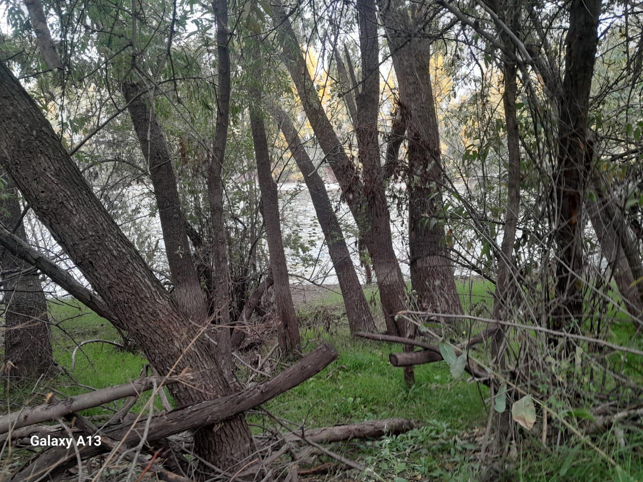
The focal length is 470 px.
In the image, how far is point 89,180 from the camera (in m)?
6.89

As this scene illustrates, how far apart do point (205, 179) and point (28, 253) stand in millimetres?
4355

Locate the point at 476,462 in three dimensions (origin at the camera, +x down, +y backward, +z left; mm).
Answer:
(1409, -2996, -986)

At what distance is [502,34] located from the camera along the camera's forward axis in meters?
3.81

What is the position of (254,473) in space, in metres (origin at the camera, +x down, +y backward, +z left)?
(1.62, -3.30, 0.47)

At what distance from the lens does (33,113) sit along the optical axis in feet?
10.4

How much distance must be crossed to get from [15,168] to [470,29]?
464 cm

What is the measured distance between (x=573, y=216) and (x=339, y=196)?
5551 millimetres

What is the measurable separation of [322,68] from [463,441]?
382cm

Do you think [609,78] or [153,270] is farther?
[153,270]

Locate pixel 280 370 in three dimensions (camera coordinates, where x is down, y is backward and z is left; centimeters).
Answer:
(178, -645, 56)

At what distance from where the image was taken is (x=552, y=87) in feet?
11.0

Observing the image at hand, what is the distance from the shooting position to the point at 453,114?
7.62 metres

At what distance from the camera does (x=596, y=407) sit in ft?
9.09

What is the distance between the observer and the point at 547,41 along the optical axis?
384 cm

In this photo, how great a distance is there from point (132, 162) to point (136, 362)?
3163 millimetres

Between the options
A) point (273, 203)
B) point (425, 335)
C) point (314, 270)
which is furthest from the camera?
point (314, 270)

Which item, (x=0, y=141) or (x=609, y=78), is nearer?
(x=0, y=141)

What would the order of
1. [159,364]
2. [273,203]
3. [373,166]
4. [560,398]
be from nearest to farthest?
1. [560,398]
2. [159,364]
3. [373,166]
4. [273,203]

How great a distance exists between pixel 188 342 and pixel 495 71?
460cm

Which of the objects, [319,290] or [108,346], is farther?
[319,290]

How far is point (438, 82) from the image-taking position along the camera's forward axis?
7375 millimetres

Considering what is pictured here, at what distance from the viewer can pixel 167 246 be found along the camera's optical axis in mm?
6957
